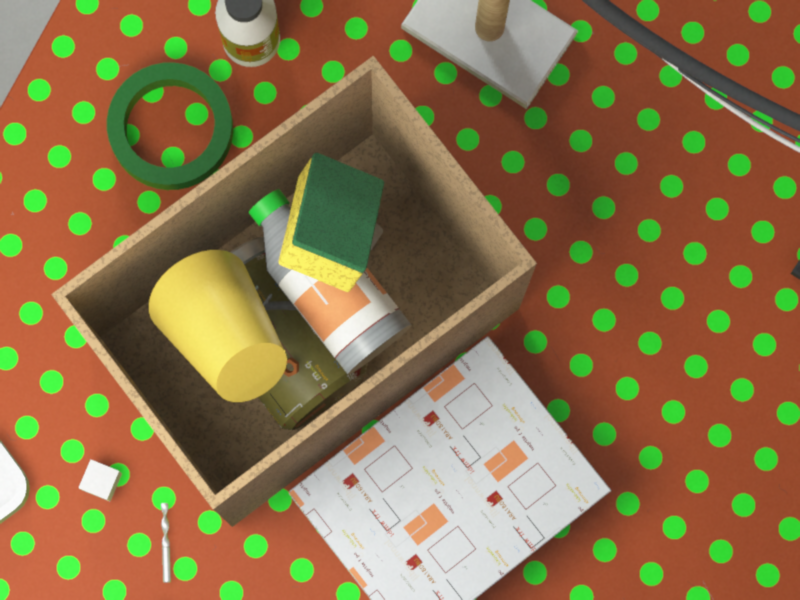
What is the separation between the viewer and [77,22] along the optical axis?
1965 mm

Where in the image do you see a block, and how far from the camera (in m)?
(100, 480), 1.879 m

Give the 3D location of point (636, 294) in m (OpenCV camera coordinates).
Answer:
(0.198, -0.005, 1.932)

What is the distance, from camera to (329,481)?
1.844 meters

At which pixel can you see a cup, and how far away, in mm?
(219, 324), 1707 mm

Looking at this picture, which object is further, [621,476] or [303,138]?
[621,476]

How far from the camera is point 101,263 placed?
5.608 feet

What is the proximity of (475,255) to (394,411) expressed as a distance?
0.487ft

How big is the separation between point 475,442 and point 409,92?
0.315 meters

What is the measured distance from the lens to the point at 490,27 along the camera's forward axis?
6.256 feet

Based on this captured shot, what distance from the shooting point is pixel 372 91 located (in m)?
1.801

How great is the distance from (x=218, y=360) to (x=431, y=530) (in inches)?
10.01

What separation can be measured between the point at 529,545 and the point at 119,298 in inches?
15.04

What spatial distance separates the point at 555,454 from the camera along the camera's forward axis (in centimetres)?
184.9

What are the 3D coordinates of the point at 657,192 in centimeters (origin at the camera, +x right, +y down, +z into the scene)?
(21.8, -9.1, 194.6)

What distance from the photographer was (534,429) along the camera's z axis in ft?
6.076

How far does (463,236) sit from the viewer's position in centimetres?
188.3
